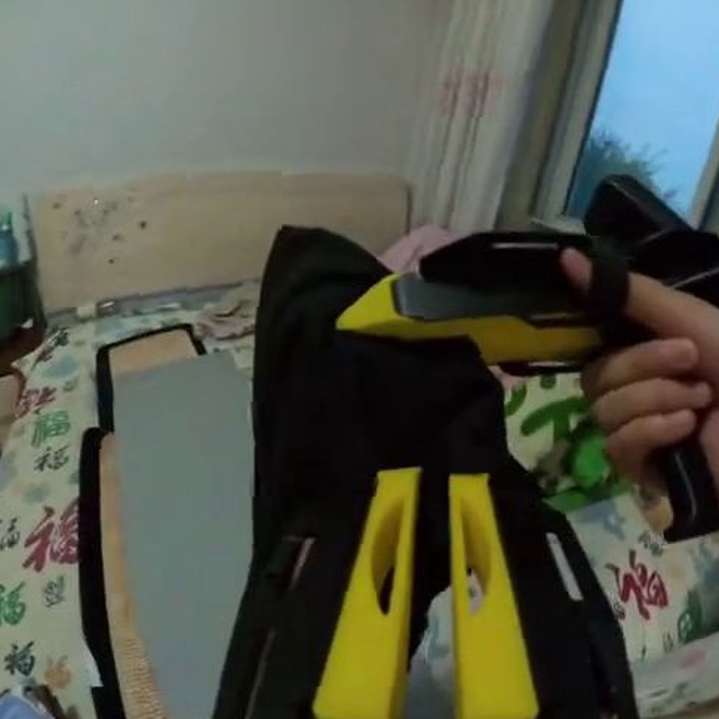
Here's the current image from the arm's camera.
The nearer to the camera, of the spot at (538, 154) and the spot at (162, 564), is the spot at (162, 564).
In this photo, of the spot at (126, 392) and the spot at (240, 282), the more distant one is the spot at (240, 282).
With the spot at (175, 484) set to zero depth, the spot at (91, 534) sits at -0.2 meters.
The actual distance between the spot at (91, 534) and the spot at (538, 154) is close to 2.5 meters.
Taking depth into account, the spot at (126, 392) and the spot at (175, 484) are 0.6 meters apart.
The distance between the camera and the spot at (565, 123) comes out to 1.9 meters.
